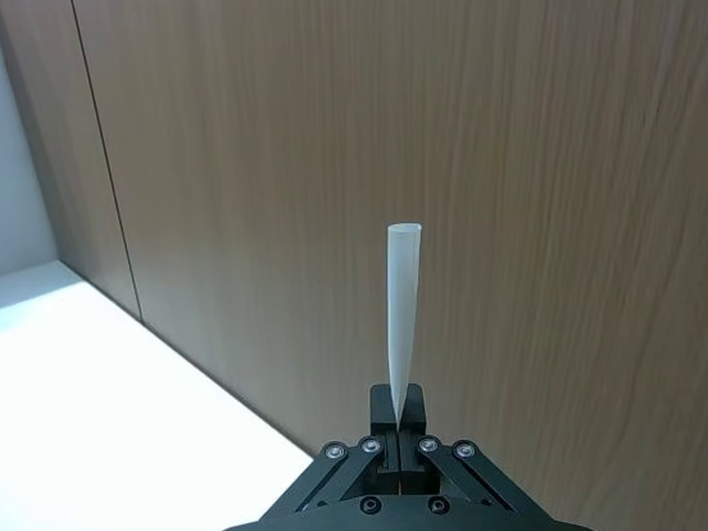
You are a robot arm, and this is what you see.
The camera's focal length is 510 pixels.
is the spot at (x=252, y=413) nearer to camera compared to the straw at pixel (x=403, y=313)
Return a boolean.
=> False
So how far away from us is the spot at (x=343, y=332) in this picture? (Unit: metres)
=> 0.394 metres.
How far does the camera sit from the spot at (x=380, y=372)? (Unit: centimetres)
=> 37.6 centimetres.
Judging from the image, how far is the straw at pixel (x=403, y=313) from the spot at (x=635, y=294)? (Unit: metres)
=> 0.144 metres.
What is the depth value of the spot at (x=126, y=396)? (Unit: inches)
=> 22.7 inches.
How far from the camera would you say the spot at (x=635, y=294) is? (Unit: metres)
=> 0.225 metres.
